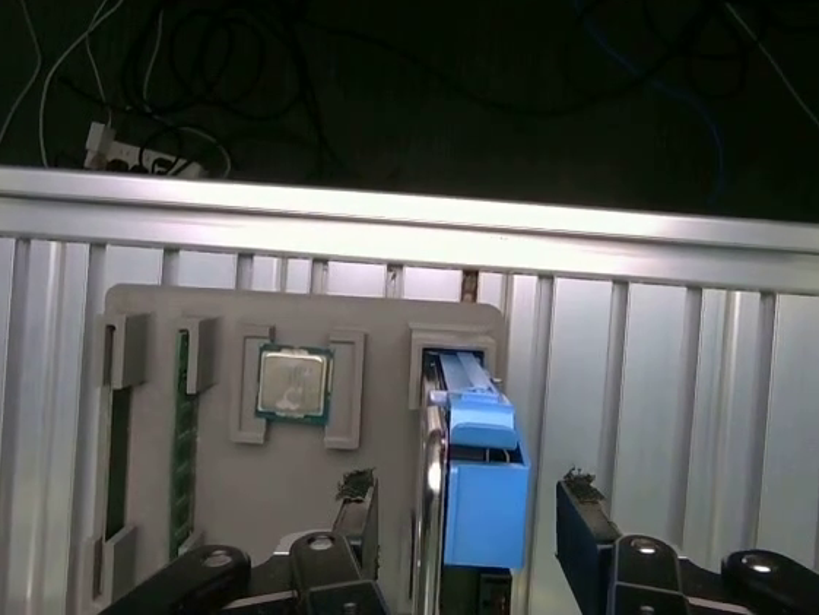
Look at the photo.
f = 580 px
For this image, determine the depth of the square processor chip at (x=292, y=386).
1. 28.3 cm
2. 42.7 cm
1
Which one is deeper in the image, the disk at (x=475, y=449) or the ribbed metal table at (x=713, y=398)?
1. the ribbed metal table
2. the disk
1
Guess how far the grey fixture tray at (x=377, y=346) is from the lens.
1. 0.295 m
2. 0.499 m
1
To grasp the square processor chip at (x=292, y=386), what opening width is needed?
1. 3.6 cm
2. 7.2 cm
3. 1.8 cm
1
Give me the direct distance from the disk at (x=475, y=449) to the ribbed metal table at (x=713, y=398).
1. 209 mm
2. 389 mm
1
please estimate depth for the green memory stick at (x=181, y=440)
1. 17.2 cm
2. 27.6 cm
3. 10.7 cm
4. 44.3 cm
2
